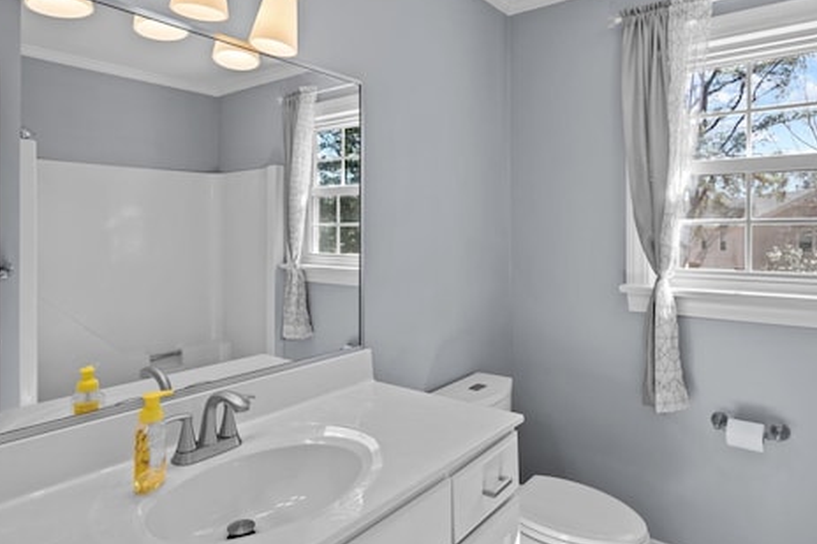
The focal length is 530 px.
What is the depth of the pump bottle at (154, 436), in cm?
97.5
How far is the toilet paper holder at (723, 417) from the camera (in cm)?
188.3
